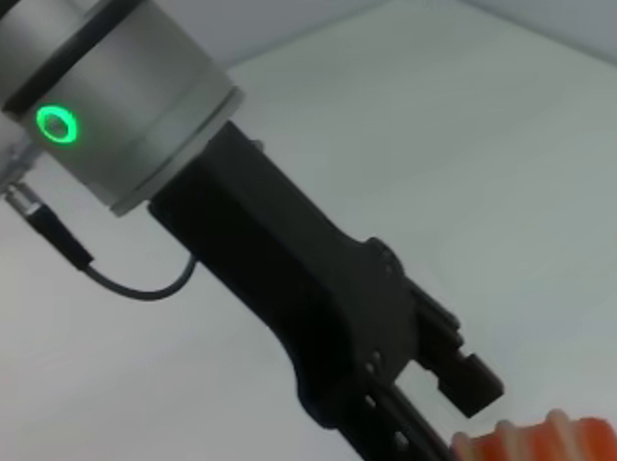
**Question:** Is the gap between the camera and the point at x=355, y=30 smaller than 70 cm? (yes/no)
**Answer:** No.

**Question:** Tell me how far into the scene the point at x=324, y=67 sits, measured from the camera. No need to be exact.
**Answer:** 88 cm.

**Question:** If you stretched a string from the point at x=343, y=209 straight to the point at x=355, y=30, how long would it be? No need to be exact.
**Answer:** 28 cm.

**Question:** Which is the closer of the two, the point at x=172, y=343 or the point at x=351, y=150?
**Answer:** The point at x=172, y=343.

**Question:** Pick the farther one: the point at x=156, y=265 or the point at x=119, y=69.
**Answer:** The point at x=156, y=265.

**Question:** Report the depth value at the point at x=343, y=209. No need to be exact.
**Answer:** 69 cm.

